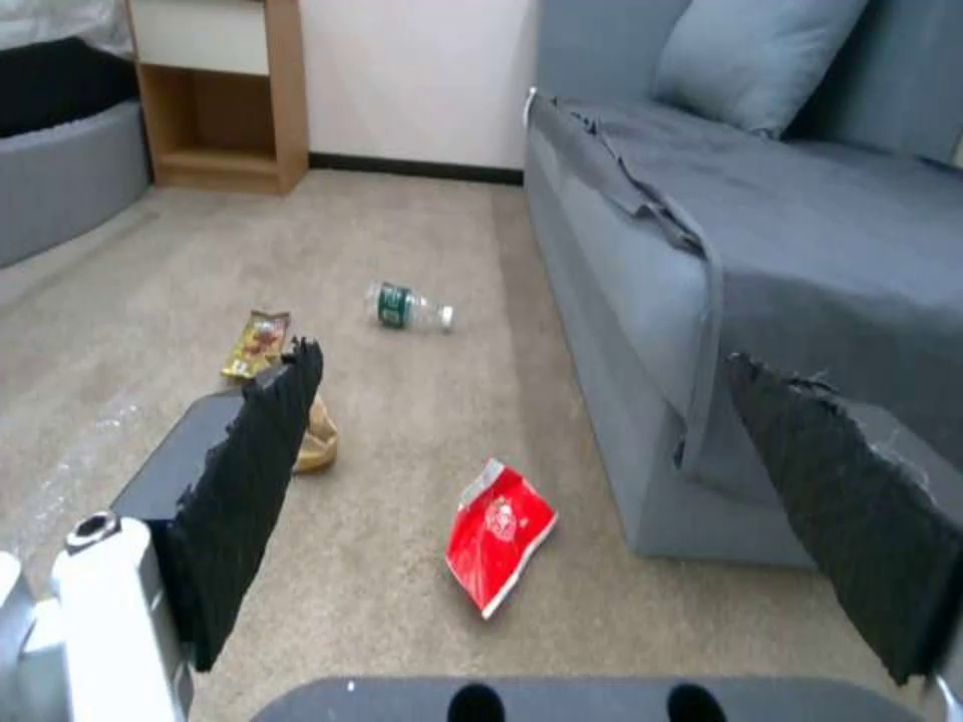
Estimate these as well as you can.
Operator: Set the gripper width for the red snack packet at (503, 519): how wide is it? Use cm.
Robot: 9.5 centimeters.
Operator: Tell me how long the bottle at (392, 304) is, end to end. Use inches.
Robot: 7.0 inches.
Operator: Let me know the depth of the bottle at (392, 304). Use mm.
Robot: 959 millimeters.
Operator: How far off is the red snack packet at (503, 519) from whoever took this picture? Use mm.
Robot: 579 millimeters.
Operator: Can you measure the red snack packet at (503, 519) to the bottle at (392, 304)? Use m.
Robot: 0.487 meters.
